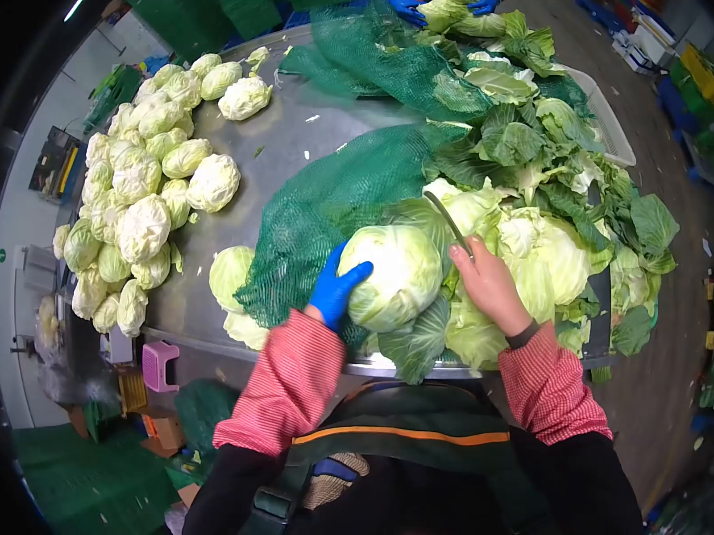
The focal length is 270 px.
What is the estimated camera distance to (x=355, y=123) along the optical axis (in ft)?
1.94

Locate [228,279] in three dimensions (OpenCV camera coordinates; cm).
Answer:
(-25.9, 2.1, 50.8)

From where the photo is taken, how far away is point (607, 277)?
1.366 ft

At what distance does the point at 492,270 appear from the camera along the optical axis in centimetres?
32.6

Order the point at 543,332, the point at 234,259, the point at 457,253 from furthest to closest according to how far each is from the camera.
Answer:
the point at 234,259 → the point at 457,253 → the point at 543,332

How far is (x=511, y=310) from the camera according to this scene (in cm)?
30.4

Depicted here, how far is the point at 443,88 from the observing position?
0.49m

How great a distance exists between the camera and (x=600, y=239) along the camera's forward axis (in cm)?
31.7

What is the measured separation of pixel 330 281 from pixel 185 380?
1871mm

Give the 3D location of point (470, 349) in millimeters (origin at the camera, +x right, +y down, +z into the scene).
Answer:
(176, 129, 388)

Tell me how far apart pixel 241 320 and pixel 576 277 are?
676 mm

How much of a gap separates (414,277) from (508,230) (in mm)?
178

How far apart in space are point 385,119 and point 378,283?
1.428 feet

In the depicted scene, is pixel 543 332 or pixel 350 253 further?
pixel 350 253

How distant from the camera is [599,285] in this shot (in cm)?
41.7

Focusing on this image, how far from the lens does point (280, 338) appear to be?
0.34 m

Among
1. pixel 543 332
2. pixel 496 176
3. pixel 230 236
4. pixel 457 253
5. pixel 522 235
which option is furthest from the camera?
pixel 230 236

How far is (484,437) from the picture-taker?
8.25 inches

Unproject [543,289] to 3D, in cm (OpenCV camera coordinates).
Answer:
(30.1, 3.3, 36.8)

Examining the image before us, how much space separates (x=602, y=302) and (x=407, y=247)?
47.5 cm

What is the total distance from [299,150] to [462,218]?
0.42 m

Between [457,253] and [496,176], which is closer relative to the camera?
[457,253]

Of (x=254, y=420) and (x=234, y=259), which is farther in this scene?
(x=234, y=259)
